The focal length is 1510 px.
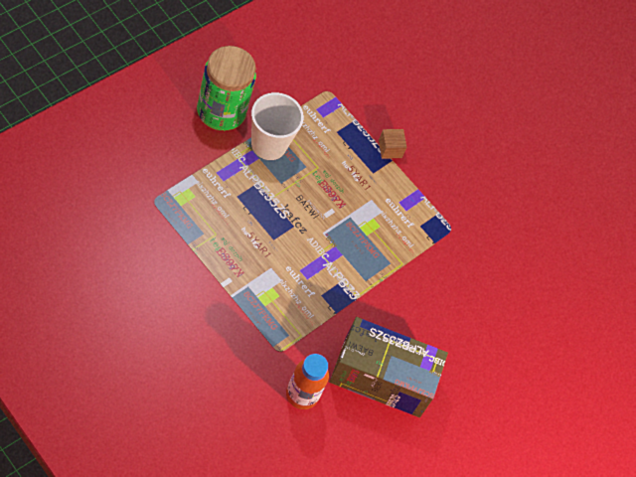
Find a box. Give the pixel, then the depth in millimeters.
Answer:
(389,367), 1886 millimeters

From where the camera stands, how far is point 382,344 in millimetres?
1898

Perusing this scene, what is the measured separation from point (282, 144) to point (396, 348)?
0.33m

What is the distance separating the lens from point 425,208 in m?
2.08

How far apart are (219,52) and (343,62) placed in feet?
0.78

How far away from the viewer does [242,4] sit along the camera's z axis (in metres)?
3.08

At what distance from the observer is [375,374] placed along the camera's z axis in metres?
1.88

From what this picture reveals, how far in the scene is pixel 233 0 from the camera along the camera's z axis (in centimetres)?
308.2

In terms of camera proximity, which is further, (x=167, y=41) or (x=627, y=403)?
(x=167, y=41)

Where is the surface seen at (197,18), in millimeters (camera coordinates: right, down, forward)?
(-243, -443, 3047)

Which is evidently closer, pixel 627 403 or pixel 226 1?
pixel 627 403

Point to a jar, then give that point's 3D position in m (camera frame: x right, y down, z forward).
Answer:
[227,87], at (-0.119, -0.197, 1.983)

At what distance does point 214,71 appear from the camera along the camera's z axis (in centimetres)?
198.3

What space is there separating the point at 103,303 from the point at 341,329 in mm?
309

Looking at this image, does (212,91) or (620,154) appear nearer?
(212,91)

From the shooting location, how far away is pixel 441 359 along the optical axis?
1904 mm

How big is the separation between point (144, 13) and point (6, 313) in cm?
125.1

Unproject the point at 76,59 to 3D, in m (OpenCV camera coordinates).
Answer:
(-0.472, -0.350, 2.953)

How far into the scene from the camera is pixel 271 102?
6.690 ft
